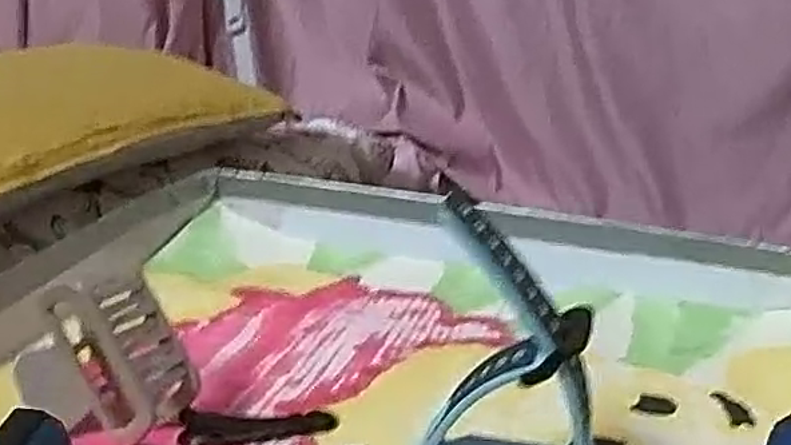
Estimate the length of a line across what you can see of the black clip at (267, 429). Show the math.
Physical size ~ 5.5 cm
Edge pixels: (179, 429), (333, 429)
Apparent size = 333 - 179 = 154 px
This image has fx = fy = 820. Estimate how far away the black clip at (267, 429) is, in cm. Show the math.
Depth = focal length * physical size / apparent size = 820 * 5.5 / 154 = 29.3 cm
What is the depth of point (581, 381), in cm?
21.5
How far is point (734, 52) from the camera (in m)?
1.210
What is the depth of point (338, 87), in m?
1.493
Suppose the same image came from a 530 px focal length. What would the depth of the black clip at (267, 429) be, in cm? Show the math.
Depth = focal length * physical size / apparent size = 530 * 5.5 / 154 = 18.9 cm
